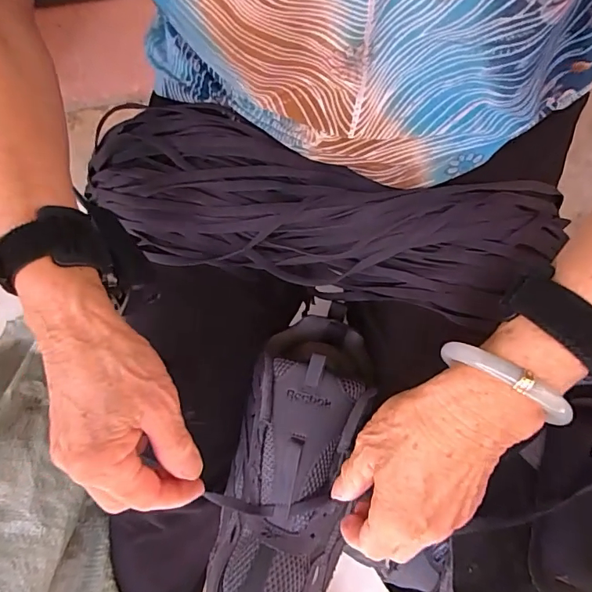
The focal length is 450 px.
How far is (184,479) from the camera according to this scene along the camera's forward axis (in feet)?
0.888

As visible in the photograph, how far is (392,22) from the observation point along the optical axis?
0.240 m

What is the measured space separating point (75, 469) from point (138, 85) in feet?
2.344

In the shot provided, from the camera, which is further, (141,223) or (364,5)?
(141,223)

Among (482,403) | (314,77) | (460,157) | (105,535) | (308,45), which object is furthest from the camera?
(105,535)

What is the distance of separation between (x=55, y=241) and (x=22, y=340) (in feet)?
1.830

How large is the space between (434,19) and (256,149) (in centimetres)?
14.8

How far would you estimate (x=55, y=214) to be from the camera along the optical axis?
239 mm

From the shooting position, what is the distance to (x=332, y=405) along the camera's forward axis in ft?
1.086

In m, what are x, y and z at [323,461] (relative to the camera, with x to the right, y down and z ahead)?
(0.020, 0.121, 0.328)

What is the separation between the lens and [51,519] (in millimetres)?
449

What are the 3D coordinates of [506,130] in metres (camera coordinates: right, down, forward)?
(0.145, -0.114, 0.309)

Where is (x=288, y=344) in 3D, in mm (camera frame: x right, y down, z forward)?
(-7, 44, 411)

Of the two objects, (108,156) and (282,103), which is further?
(108,156)

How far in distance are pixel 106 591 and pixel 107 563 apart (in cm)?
2.6

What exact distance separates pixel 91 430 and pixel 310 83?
0.798ft

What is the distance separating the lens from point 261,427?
342 mm

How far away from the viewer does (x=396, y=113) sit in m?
0.297

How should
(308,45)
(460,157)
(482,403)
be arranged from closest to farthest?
1. (482,403)
2. (308,45)
3. (460,157)

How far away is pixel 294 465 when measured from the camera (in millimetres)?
321

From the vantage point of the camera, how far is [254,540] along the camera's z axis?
0.325 meters

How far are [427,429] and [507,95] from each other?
0.673ft

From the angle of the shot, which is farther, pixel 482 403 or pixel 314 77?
pixel 314 77
